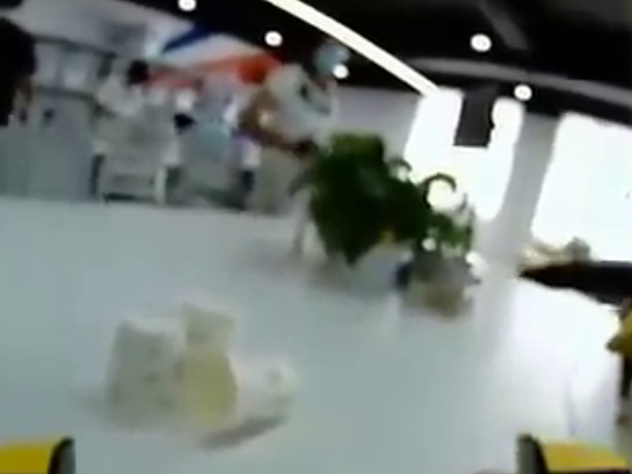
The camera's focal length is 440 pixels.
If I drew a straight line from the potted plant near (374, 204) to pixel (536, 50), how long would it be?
419.8 centimetres
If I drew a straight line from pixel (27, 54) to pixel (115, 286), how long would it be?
212.9 centimetres
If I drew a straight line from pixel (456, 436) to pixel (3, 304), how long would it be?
51.9 centimetres
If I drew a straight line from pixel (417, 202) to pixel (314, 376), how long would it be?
47.8 centimetres
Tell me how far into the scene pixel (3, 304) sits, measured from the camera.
39.8 centimetres
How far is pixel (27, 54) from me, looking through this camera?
186.1 centimetres
